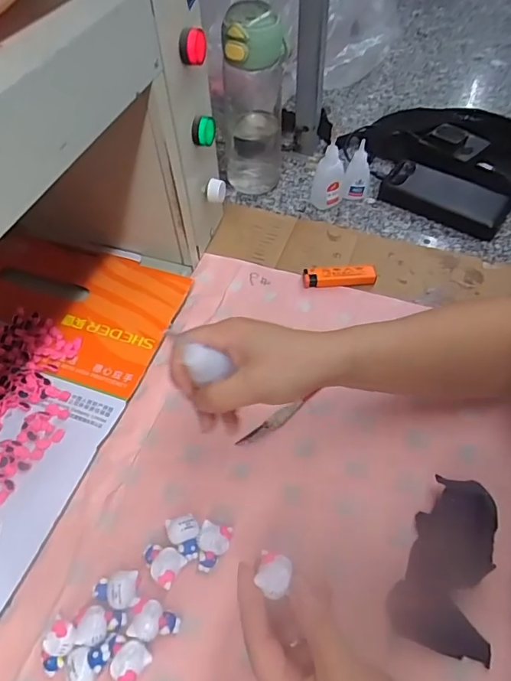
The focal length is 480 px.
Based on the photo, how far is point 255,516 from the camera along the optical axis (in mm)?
401

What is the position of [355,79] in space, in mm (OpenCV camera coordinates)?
(171, -449, 824)

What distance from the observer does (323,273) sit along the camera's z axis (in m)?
0.539

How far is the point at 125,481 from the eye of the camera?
0.416m

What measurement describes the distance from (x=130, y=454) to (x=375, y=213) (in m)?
0.429

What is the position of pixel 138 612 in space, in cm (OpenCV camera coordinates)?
(-8.4, 19.5, 34.4)

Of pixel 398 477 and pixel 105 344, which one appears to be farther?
pixel 105 344

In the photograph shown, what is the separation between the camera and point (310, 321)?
20.63 inches

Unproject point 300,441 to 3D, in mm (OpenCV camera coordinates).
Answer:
(40, 90, 428)

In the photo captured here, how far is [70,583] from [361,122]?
738 millimetres

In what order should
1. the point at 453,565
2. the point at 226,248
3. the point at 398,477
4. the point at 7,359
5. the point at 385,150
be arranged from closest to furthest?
the point at 453,565 < the point at 398,477 < the point at 7,359 < the point at 226,248 < the point at 385,150

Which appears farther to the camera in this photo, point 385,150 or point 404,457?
point 385,150

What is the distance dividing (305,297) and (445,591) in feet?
1.017

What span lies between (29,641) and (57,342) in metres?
0.261

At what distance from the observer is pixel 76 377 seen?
0.468 m

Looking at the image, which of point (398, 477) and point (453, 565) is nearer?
point (453, 565)

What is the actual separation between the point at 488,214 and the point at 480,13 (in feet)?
2.158

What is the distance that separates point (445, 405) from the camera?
0.425 meters

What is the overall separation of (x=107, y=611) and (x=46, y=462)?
0.136 metres

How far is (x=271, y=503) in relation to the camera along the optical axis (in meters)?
0.407

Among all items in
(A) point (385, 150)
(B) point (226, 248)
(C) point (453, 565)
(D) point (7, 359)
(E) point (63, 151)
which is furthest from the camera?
(A) point (385, 150)

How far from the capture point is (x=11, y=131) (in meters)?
0.265

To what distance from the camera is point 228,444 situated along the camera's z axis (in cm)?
42.4
